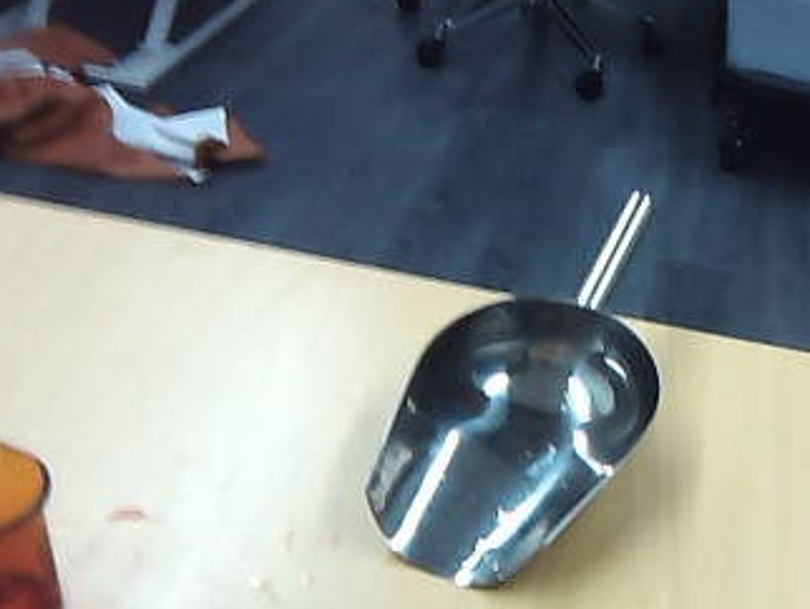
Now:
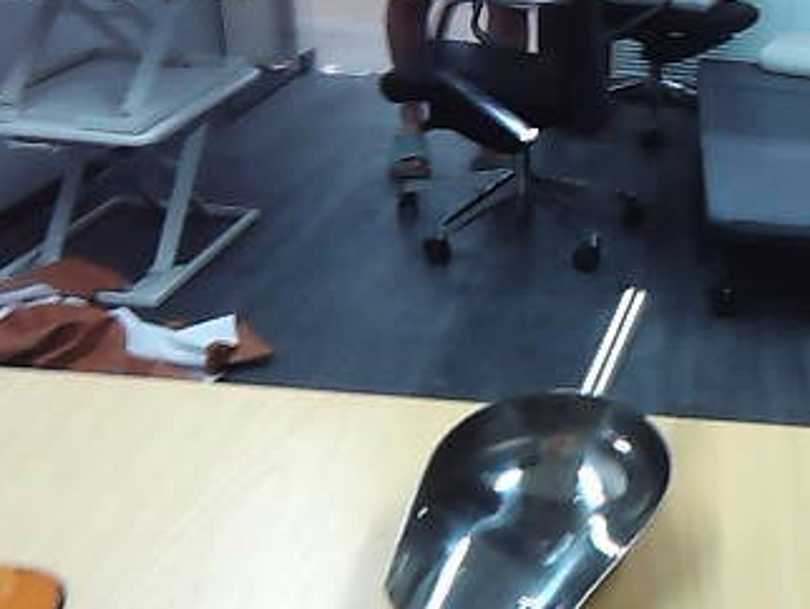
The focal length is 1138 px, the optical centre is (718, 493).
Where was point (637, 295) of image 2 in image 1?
[642, 200]
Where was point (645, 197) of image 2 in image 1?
[663, 24]
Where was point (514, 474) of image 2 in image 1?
[502, 378]
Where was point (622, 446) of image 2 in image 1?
[613, 364]
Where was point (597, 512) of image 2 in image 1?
[583, 427]
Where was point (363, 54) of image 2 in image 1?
out of view
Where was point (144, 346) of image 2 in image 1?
[131, 131]
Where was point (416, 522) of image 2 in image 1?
[402, 421]
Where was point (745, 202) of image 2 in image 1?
[766, 50]
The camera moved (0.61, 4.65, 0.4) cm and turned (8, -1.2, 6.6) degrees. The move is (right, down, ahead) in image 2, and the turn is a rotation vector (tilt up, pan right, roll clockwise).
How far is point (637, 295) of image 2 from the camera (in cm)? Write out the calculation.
Same point in image 1: (642, 200)
Lens distortion: small
Corrected for the turn = (642, 200) rotated by (-8, 1.2, -6.6) degrees = (644, 373)
Disparity in y = 373 - 295 = 78 px
Pixels from centre = 373 - 493 = -120 px
Depth = (focal length * move down - pixels from centre * move ahead) / disparity = (1138 * 4.65 - (-120) * 0.4) / 78 = (5291.7 - (-48)) / 78 = 5339.7 / 78 = 68.5 cm
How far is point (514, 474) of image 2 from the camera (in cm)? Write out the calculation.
Same point in image 1: (502, 378)
Lens distortion: small
Corrected for the turn = (502, 378) rotated by (-8, 1.2, -6.6) degrees = (525, 561)
Disparity in y = 561 - 474 = 87 px
Pixels from centre = 561 - 493 = 68 px
Depth = (focal length * move down - pixels from centre * move ahead) / disparity = (1138 * 4.65 - 68 * 0.4) / 87 = (5291.7 - 27.2) / 87 = 5264.5 / 87 = 60.5 cm
